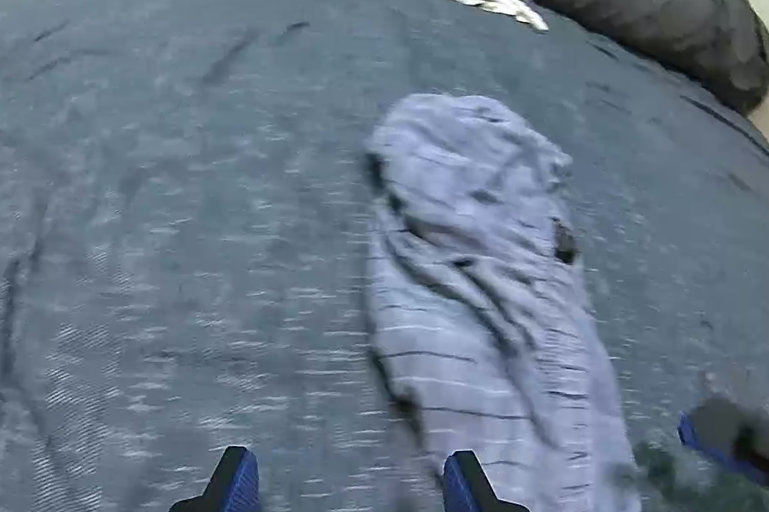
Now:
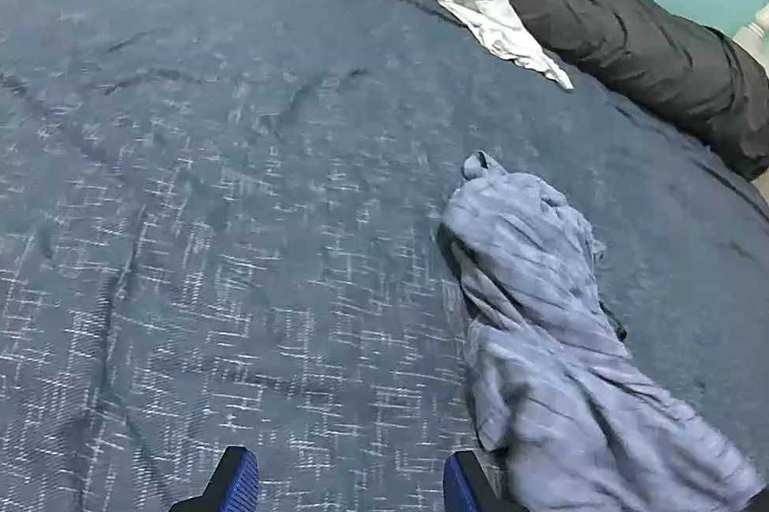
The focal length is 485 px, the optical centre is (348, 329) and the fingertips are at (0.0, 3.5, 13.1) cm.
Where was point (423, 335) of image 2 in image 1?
[360, 288]
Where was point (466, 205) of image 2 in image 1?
[401, 137]
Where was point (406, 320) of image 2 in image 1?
[340, 272]
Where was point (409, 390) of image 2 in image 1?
[347, 352]
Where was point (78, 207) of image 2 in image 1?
out of view
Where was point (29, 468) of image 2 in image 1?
out of view
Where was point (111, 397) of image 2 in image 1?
[13, 387]
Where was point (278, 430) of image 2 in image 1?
[192, 409]
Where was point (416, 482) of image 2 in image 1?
[358, 459]
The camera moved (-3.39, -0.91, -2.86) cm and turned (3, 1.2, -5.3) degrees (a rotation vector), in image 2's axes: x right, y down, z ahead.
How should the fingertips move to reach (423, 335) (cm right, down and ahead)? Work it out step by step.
Same point in image 1: (360, 288)
Lens distortion: small
Corrected for the turn = (360, 288) rotated by (-3, -1.2, 5.3) degrees = (352, 314)
Disparity in x = 352 - 423 = -71 px
Pixels from centre = 352 - 348 = 4 px
Depth = (focal length * move right - pixels from centre * move ahead) / disparity = (485 * (-3.39) - 4 * (-2.86)) / (-71) = (-1644.15 - (-11.44)) / (-71) = -1632.71 / (-71) = 23.0 cm
Right of the camera = (x - centre x) * depth / focal length = (423 - 348) * 23.0 / 485 = 3.6 cm
Down from the camera = (y - centre y) * depth / focal length = (335 - 329) * 23.0 / 485 = 0.3 cm
Offset = (right, down, depth) - fingertips = (3.6, 0.3, 23.0) - (0.0, 3.5, 13.1) = (3.6, -3.2, 9.9) cm
Between the fingers? no
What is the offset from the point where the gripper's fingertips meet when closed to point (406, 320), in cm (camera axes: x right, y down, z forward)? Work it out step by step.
Same point in image 1: (340, 272)
Lens distortion: small
Corrected for the turn = (340, 272) rotated by (-3, -1.2, 5.3) degrees = (334, 297)
Disparity in x = 334 - 406 = -72 px
Pixels from centre = 334 - 348 = -14 px
Depth = (focal length * move right - pixels from centre * move ahead) / disparity = (485 * (-3.39) - (-14) * (-2.86)) / (-72) = (-1644.15 - 40.04) / (-72) = -1684.19 / (-72) = 23.4 cm
Right of the camera = (x - centre x) * depth / focal length = (406 - 348) * 23.4 / 485 = 2.8 cm
Down from the camera = (y - centre y) * depth / focal length = (320 - 329) * 23.4 / 485 = -0.4 cm
Offset = (right, down, depth) - fingertips = (2.8, -0.4, 23.4) - (0.0, 3.5, 13.1) = (2.8, -3.9, 10.3) cm
Between the fingers? no
